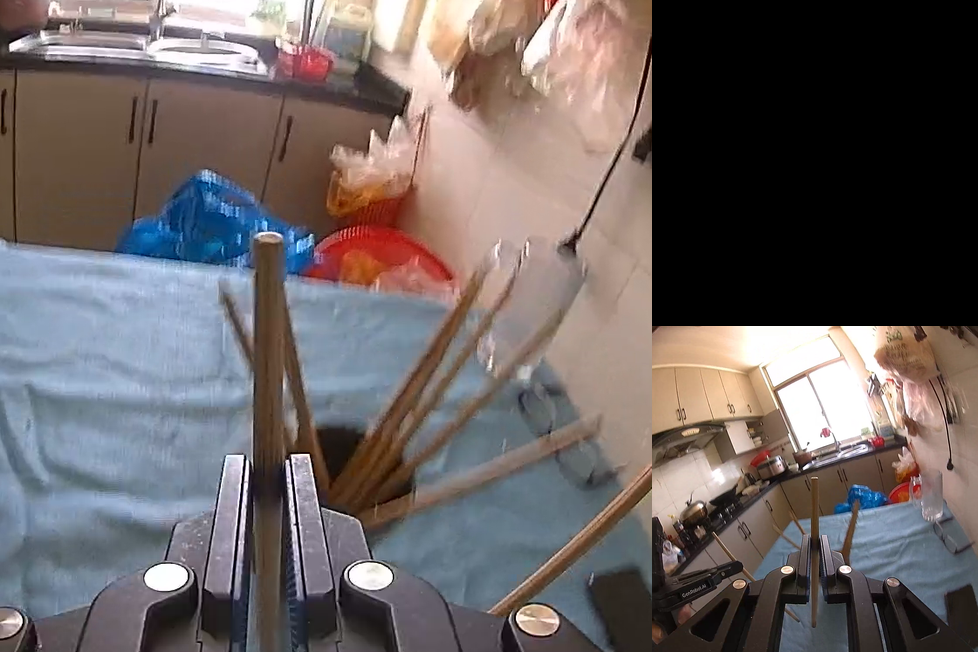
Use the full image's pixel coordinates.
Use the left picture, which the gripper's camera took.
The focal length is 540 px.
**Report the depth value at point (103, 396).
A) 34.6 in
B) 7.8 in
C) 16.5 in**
C

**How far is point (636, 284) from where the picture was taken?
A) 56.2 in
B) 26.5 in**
B

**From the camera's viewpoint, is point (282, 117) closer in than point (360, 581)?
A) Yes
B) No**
B

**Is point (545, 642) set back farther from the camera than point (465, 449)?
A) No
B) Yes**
A

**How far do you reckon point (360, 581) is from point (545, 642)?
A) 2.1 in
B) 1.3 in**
B

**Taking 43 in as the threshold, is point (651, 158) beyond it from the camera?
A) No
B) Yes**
A

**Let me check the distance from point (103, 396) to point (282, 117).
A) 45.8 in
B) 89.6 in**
A

